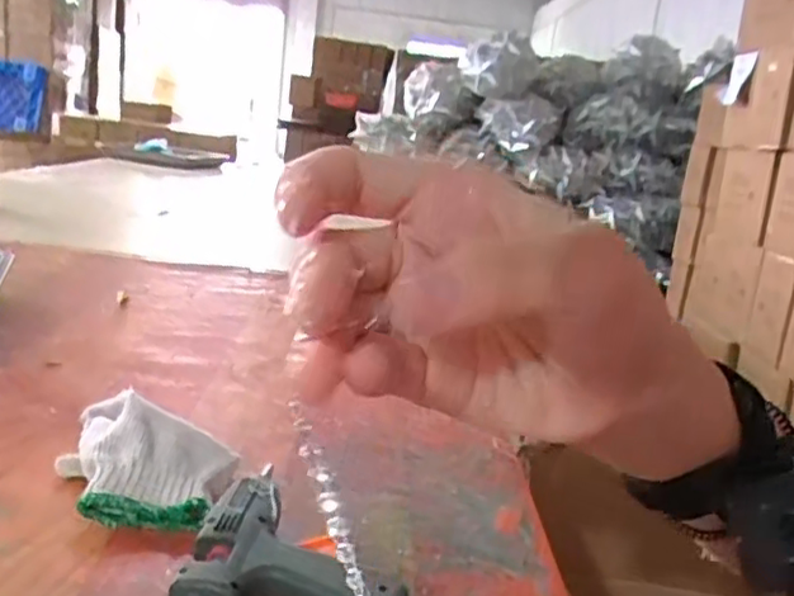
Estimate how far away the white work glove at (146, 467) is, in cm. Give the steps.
Edges: (80, 415), (219, 497)
Physical size ~ 10.5 cm
Size in pixels = sqrt((219 - 80)**2 + (497 - 415)**2) = 161 px
Focal length ~ 760 px
Depth = focal length * physical size / size in pixels = 760 * 10.5 / 161 = 49.6 cm
